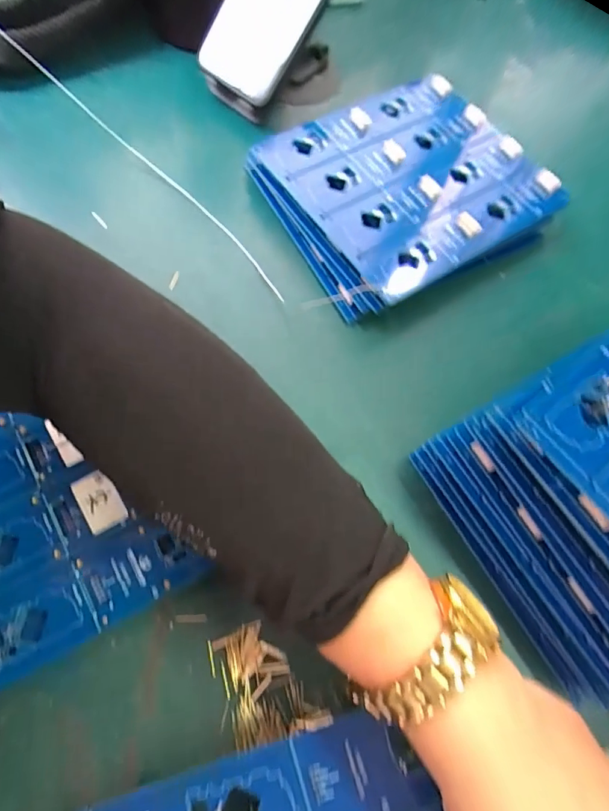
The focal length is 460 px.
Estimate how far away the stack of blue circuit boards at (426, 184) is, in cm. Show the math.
Edges: (298, 250), (513, 138)
True size ≈ 18.1 cm
Size in the image = sqrt((513 - 298)^2 + (250 - 138)^2) = 242 px
Depth = focal length * true size / size in the image = 460 * 18.1 / 242 = 34.4 cm
